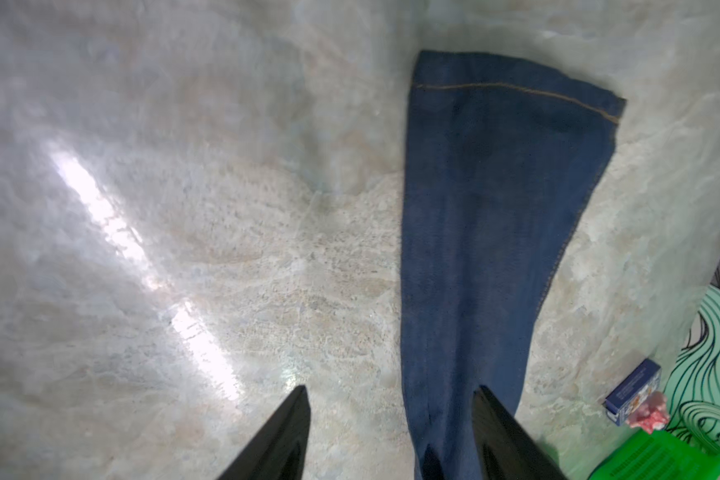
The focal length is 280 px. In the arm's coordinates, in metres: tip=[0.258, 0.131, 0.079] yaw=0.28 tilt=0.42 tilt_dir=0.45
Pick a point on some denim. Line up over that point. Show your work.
Denim: pixel (511, 141)
Where the gripper would land: (336, 292)
Offset right in the picture: about 0.106 m
Offset up in the picture: about 0.071 m
Picture right, in the arm's axes = (cos(yaw), sin(yaw)) = (cos(0.28), sin(0.28)) = (0.961, 0.276)
Picture up, in the arm's axes = (-sin(yaw), cos(yaw)) = (-0.276, 0.961)
Move = offset right * picture right + offset up * picture up = 0.106 * (0.961, 0.276) + 0.071 * (-0.276, 0.961) = (0.082, 0.097) m
Target = tip + move = (0.258, 0.131) + (0.082, 0.097) = (0.340, 0.228) m
Distance to move = sqrt(0.082^2 + 0.097^2) = 0.127 m
Already lined up (within 0.02 m)? 0.127 >= 0.02, so no
